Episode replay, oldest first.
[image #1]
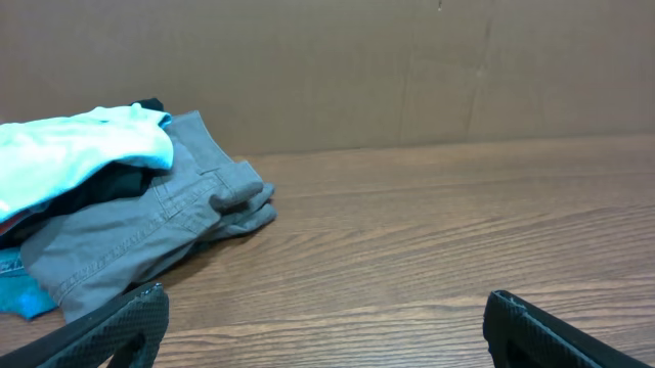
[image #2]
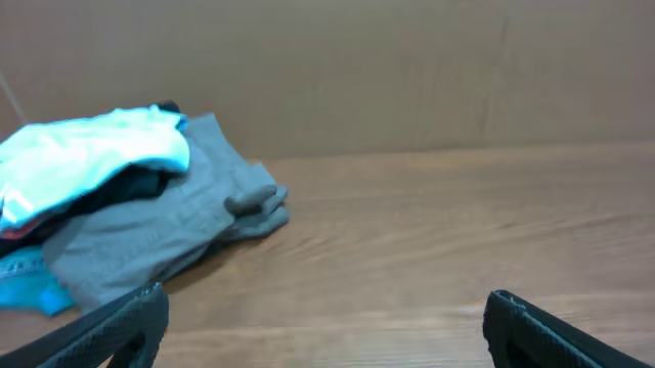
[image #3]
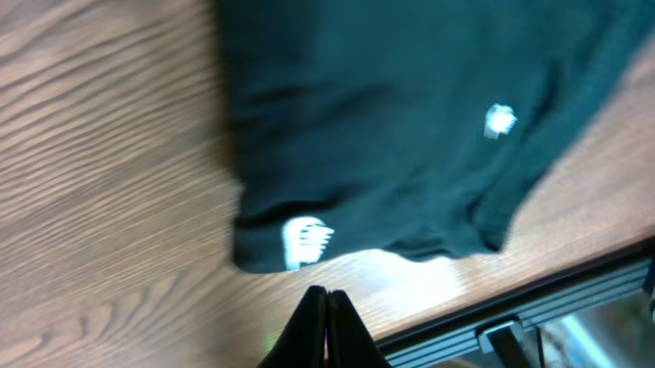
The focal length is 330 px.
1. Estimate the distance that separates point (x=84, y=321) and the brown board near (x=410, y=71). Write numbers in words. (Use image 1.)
six hundred two millimetres
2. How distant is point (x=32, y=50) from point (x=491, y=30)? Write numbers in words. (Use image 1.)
seven hundred thirty millimetres
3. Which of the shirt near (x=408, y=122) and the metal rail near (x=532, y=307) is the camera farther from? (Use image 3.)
the metal rail
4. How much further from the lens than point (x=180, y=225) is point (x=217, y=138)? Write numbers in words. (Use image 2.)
one hundred forty-six millimetres
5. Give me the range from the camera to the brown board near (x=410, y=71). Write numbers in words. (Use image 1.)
five hundred eighty-nine millimetres
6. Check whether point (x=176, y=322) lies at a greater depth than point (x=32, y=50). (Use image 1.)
nope
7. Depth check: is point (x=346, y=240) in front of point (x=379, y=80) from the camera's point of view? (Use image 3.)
nope
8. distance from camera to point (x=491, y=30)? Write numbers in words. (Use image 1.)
five hundred seventy-eight millimetres
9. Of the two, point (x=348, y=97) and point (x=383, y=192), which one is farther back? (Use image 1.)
point (x=348, y=97)
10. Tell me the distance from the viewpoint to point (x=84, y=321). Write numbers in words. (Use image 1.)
sixty-eight millimetres
